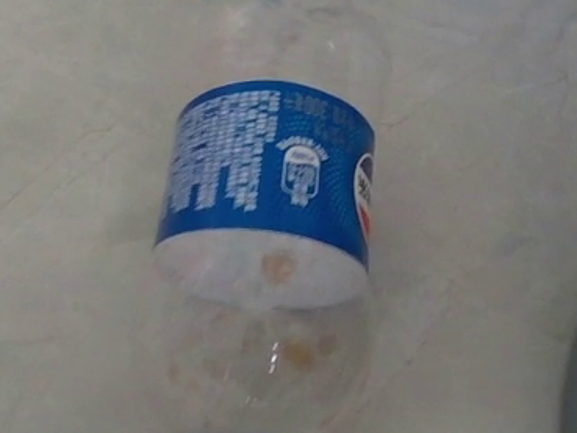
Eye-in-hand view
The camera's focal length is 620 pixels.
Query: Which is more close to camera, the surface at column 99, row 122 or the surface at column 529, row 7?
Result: the surface at column 99, row 122
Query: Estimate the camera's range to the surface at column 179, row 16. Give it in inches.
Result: 9.6 inches
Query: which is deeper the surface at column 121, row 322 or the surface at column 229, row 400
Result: the surface at column 121, row 322
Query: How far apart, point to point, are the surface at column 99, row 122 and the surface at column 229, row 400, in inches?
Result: 4.7 inches
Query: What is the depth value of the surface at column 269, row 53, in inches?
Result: 6.6 inches
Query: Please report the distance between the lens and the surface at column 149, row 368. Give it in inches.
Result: 6.9 inches
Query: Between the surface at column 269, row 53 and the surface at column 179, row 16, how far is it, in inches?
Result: 3.6 inches
